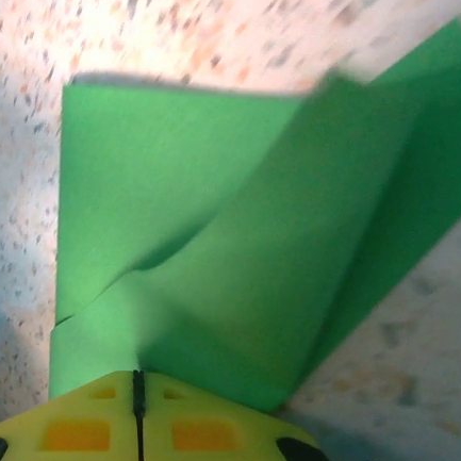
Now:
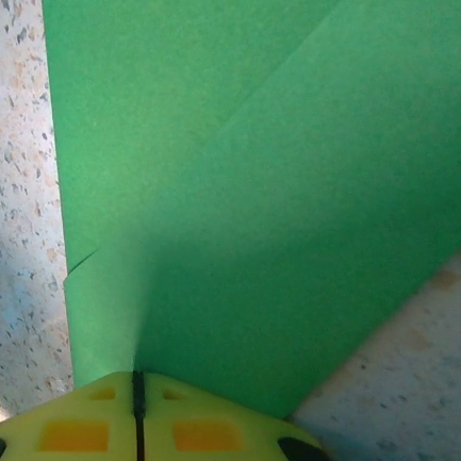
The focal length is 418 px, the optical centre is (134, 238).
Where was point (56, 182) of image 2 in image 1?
[54, 250]
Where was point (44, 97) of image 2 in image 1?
[51, 181]
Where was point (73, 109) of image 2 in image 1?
[76, 197]
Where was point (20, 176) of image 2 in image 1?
[21, 237]
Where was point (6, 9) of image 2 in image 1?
[28, 103]
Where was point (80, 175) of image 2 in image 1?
[75, 250]
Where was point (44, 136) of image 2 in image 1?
[47, 211]
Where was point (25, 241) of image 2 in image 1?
[18, 292]
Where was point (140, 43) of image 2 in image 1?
[135, 163]
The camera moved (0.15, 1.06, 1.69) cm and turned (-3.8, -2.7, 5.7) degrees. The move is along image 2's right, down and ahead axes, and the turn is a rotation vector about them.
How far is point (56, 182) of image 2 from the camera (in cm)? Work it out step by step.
In image 1: (54, 250)
Lens distortion: small
Corrected for the turn = (54, 250) rotated by (3.8, 2.7, -5.7) degrees = (74, 229)
Shift in y = 229 - 182 = 47 px
Pixels from centre = 229 - 238 = -9 px
Depth = (focal length * move down - pixels from centre * move ahead) / shift = (418 * 1.06 - (-9) * 1.69) / 47 = (443.08 - (-15.21)) / 47 = 458.29 / 47 = 9.8 cm
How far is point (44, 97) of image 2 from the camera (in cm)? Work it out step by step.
In image 1: (51, 181)
Lens distortion: small
Corrected for the turn = (51, 181) rotated by (3.8, 2.7, -5.7) degrees = (64, 161)
Shift in y = 161 - 97 = 64 px
Pixels from centre = 161 - 238 = -77 px
Depth = (focal length * move down - pixels from centre * move ahead) / shift = (418 * 1.06 - (-77) * 1.69) / 64 = (443.08 - (-130.13)) / 64 = 573.21 / 64 = 9.0 cm
